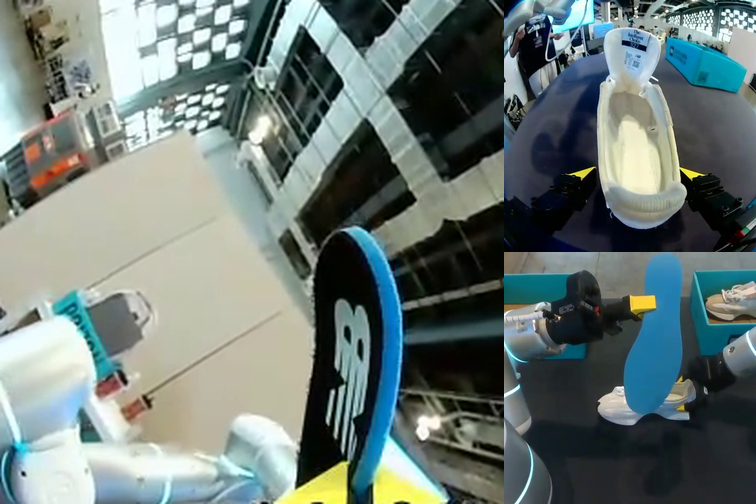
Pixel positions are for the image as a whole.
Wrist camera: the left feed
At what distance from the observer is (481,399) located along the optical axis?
5.70 m

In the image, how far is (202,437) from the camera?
75.65 inches

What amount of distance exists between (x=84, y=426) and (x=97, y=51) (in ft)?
20.88

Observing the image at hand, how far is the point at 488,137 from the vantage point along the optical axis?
14.207 feet

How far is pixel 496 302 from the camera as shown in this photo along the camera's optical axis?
506.8cm

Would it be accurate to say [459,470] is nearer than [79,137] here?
No

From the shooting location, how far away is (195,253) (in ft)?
7.77

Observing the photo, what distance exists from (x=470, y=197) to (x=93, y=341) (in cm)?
505.4

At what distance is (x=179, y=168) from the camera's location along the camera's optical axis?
260.6cm

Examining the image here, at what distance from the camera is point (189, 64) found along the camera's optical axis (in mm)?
7614

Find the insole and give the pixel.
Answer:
[344, 381]

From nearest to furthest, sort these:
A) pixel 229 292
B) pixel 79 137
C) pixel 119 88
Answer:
1. pixel 229 292
2. pixel 79 137
3. pixel 119 88

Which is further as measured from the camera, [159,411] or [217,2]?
[217,2]

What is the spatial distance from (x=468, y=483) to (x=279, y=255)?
22.707 feet

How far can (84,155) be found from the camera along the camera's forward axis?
380.8cm

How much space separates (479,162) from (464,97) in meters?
0.97

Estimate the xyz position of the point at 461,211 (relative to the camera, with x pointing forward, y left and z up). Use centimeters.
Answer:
(497.9, -296.9, 66.9)

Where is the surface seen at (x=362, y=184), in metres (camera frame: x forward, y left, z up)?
(6.885, -1.997, 1.285)
